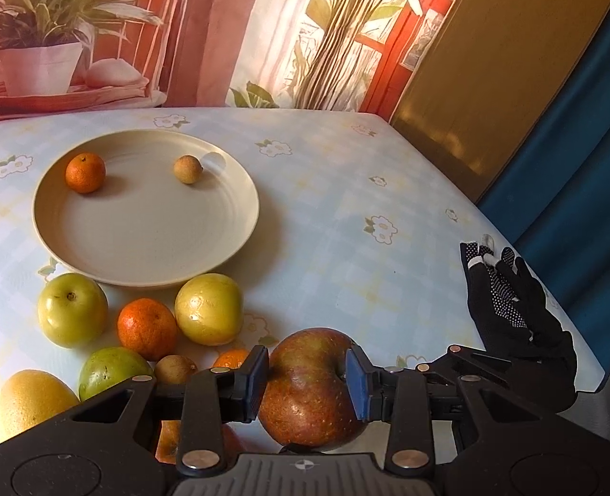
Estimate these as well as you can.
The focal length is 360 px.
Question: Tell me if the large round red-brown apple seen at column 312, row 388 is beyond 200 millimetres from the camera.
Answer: no

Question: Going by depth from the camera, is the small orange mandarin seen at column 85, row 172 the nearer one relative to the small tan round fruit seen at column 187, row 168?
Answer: yes

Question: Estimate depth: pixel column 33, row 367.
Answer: 166 millimetres

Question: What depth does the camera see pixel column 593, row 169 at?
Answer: 530 millimetres

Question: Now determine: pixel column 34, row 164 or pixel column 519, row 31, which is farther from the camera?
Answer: pixel column 519, row 31

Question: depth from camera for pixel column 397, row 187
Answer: 455 millimetres

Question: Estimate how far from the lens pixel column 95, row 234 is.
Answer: 245 millimetres

